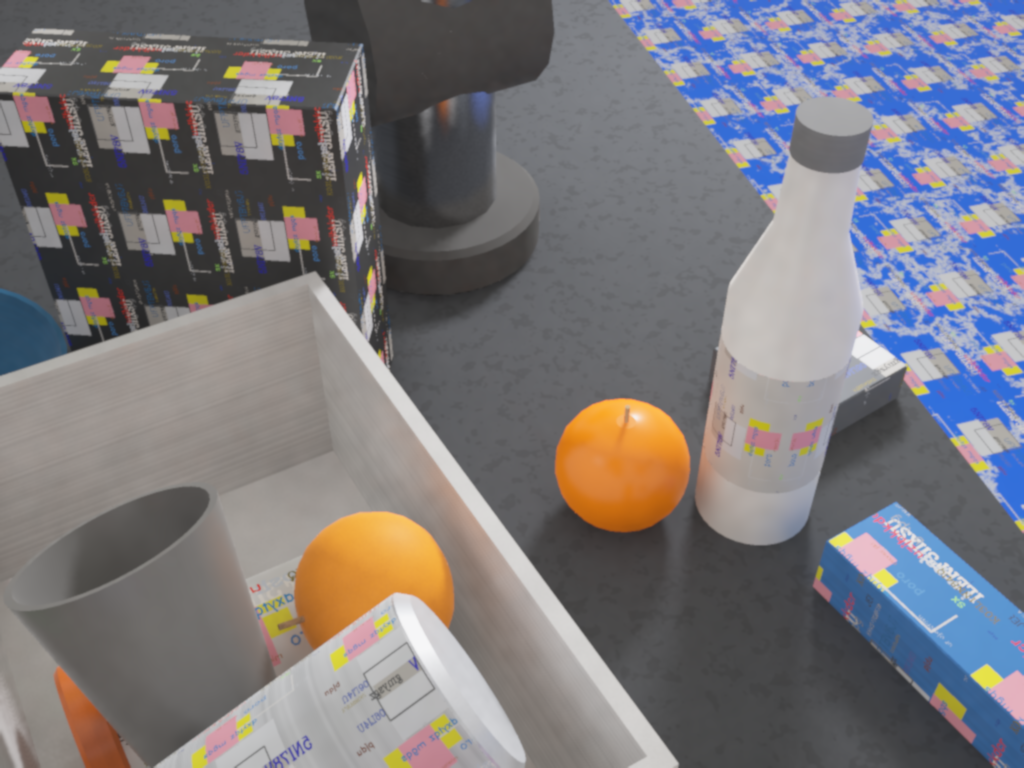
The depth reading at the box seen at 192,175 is 21 inches.
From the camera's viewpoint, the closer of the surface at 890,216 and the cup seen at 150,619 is the cup seen at 150,619.
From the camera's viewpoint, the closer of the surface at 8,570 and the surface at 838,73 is the surface at 8,570.
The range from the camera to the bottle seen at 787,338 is 20 inches.
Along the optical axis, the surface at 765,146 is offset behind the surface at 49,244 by 77 inches.
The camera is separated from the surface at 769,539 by 23 inches.
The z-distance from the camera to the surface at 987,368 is 79 inches.
